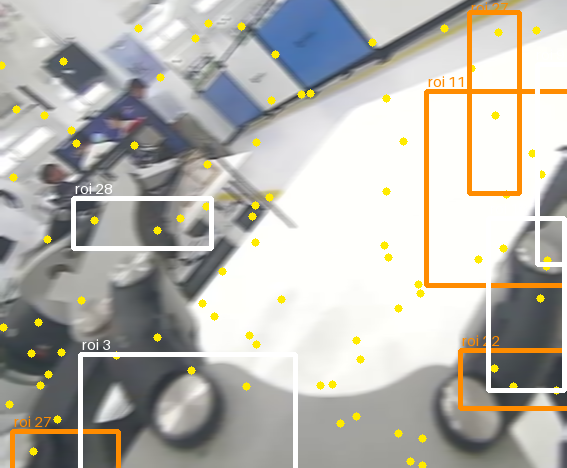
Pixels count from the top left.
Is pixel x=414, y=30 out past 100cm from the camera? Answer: Yes.
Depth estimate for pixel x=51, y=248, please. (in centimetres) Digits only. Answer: 26.6
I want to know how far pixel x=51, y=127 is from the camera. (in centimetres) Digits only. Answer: 529.2
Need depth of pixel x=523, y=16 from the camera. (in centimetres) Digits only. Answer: 157.4
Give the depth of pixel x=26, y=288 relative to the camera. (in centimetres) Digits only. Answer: 27.1
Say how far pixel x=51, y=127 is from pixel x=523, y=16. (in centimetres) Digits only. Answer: 569.1
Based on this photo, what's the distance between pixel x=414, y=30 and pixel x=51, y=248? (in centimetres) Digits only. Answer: 293.8
